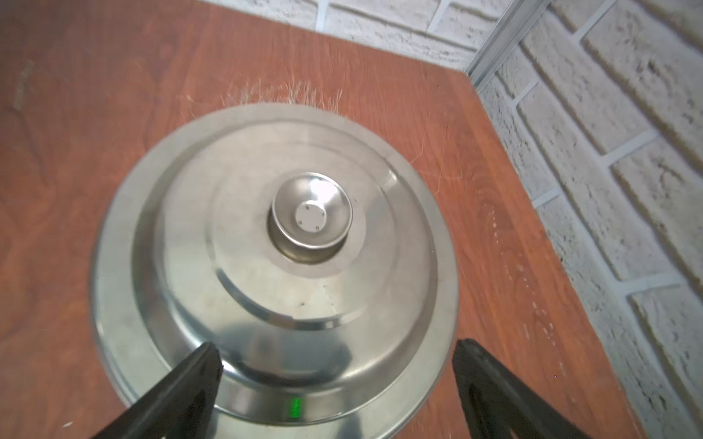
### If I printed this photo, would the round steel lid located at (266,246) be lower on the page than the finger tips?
no

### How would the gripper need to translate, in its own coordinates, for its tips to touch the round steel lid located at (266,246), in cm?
left by 4.9 cm, up by 0.3 cm and forward by 6.8 cm

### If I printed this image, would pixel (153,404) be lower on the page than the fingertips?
yes

